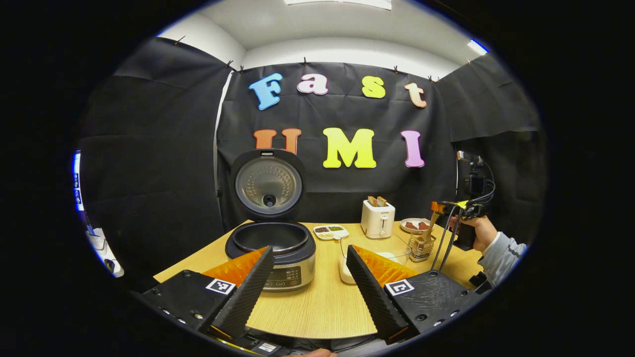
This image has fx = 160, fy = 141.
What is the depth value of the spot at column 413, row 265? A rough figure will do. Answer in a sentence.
From where the picture was taken, the spot at column 413, row 265 is about 382 mm away.
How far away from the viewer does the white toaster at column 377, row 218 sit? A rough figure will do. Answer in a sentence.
The range from the camera to the white toaster at column 377, row 218 is 630 mm.
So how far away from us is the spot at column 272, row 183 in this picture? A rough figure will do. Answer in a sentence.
Relative to the camera, the spot at column 272, row 183 sits at a depth of 454 mm.
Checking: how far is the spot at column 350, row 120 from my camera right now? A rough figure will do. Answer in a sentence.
From the lens, the spot at column 350, row 120 is about 993 mm away.
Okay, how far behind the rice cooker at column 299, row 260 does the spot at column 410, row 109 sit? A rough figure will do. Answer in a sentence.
The depth of the spot at column 410, row 109 minus the depth of the rice cooker at column 299, row 260 comes out to 670 mm.
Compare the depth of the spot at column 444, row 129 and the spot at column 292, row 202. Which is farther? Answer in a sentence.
Of the spot at column 444, row 129 and the spot at column 292, row 202, the more distant from the viewpoint is the spot at column 444, row 129.
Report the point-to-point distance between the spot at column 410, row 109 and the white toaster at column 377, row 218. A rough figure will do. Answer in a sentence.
The distance from the spot at column 410, row 109 to the white toaster at column 377, row 218 is 973 mm.
